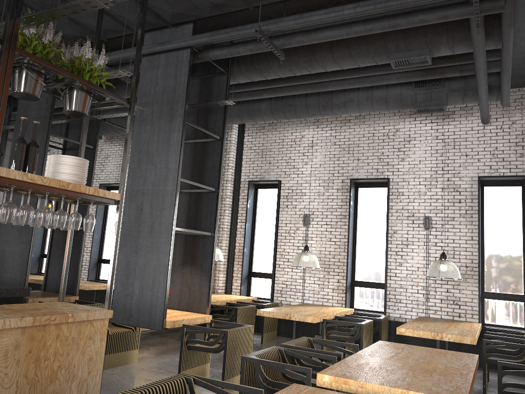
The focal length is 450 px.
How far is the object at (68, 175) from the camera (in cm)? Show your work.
Edges: (44, 175), (87, 177)
Physical size ≈ 36.4 cm
Size in the image = √((87 - 44)² + (177 - 175)²) = 43 px
Distance from the camera = focal length · physical size / size in the image = 450 · 36.4 / 43 = 380.9 cm
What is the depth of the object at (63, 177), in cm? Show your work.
Edges: (45, 170), (86, 179)
Physical size ≈ 35.7 cm
Size in the image = √((86 - 45)² + (179 - 170)²) = 42 px
Distance from the camera = focal length · physical size / size in the image = 450 · 35.7 / 42 = 382.5 cm
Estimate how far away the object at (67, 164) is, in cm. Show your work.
Edges: (46, 162), (89, 162)
Physical size ≈ 36.6 cm
Size in the image = 89 - 46 = 43 px
Distance from the camera = focal length · physical size / size in the image = 450 · 36.6 / 43 = 383.0 cm
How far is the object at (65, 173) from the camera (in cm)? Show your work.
Edges: (44, 174), (87, 174)
Physical size ≈ 36.6 cm
Size in the image = 87 - 44 = 43 px
Distance from the camera = focal length · physical size / size in the image = 450 · 36.6 / 43 = 383.0 cm
